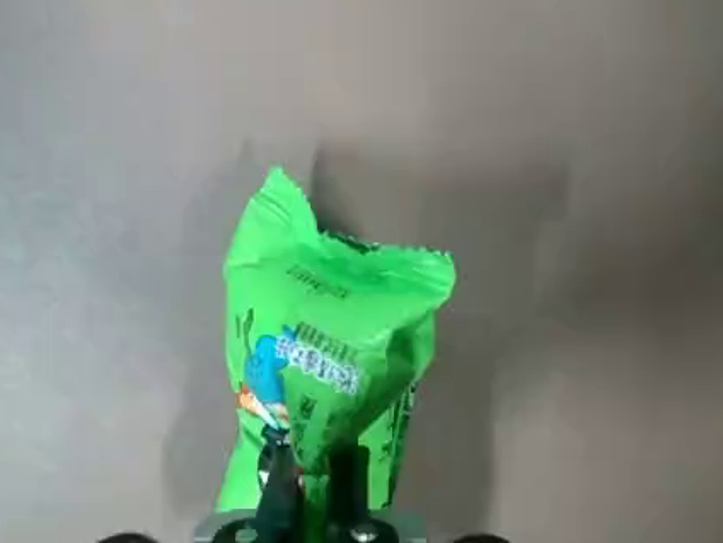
**Which is the far one, the green snack located at (333,347) or the spot at (602,478)?**
the spot at (602,478)

**please estimate depth for the spot at (239,41)
(Unit: centimeters)**
16.5cm

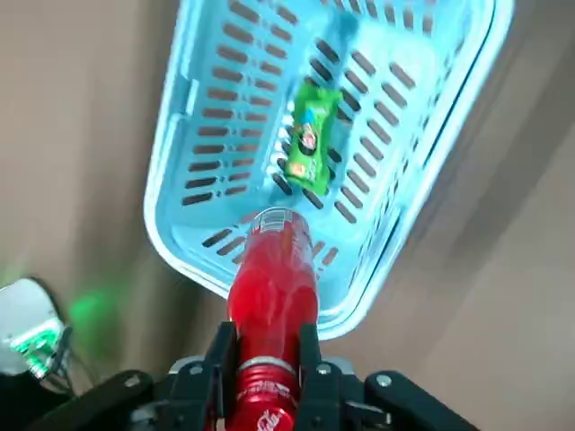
**Which is the far one, the red cola located at (271,279) or the spot at (483,181)?**
the spot at (483,181)

**please estimate depth for the spot at (441,266)
(Unit: centimeters)**
42.6cm

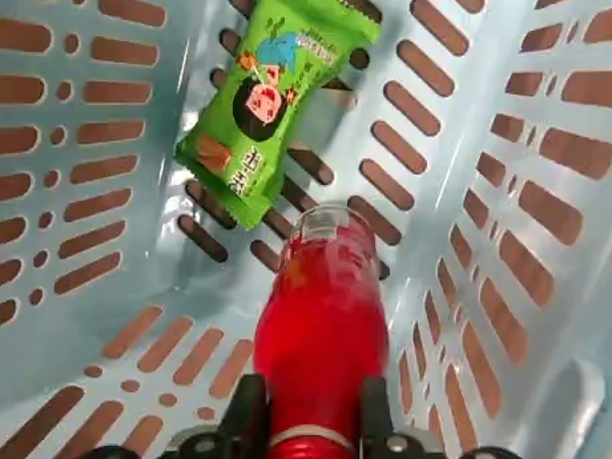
**Which is the far one, the blue basket located at (36,72) or the green snack located at (274,91)?**
the green snack

**please estimate depth for the red cola bottle located at (317,337)
(Unit: centimeters)**
16.3cm

